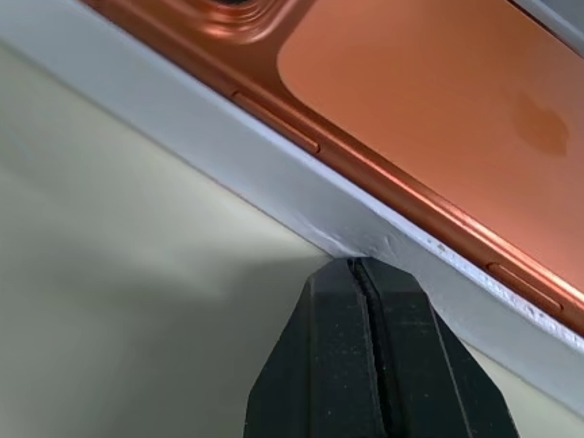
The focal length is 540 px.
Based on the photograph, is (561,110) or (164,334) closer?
(164,334)

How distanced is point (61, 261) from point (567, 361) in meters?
0.09

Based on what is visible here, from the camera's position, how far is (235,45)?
0.09m

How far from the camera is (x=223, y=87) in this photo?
8.5 cm

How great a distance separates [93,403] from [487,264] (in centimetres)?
6.8

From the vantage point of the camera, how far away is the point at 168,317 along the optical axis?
90 mm

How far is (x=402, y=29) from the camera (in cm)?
10.3

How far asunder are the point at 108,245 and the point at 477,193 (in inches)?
2.52

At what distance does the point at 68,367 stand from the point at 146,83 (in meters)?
0.05

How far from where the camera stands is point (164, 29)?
83 millimetres

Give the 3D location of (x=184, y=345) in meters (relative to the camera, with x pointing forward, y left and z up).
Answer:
(0.089, 0.018, -0.021)

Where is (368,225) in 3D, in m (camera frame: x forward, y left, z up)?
(0.090, -0.013, -0.001)

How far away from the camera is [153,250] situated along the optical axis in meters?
0.09

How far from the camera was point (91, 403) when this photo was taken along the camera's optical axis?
8.1 cm

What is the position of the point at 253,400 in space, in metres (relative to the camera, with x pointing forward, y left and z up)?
(0.060, 0.004, -0.021)

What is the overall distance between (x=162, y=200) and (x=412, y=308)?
0.05 meters

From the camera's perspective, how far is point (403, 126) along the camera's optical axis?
0.09 m

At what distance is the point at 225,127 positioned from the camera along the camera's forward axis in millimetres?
87
